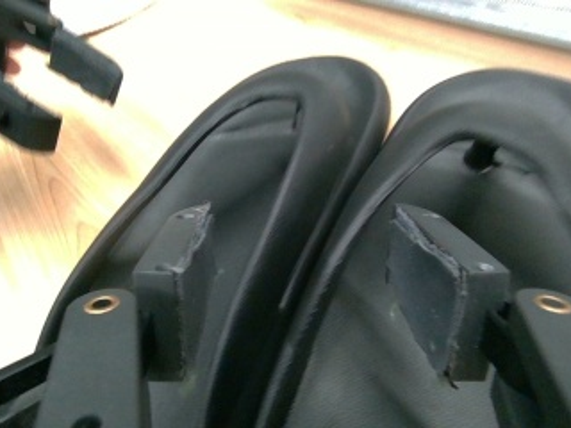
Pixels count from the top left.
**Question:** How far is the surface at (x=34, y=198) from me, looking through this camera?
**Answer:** Roughly 0.259 meters.

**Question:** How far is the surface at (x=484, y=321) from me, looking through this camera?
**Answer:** Roughly 0.072 meters.

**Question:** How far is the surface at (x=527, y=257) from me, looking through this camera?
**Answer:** Roughly 0.130 meters.

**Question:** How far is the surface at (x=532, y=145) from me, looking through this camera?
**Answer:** Roughly 0.156 meters.

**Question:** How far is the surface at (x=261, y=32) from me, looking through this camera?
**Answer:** Roughly 0.308 meters.

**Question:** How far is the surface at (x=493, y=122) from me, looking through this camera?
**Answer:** Roughly 0.166 meters.

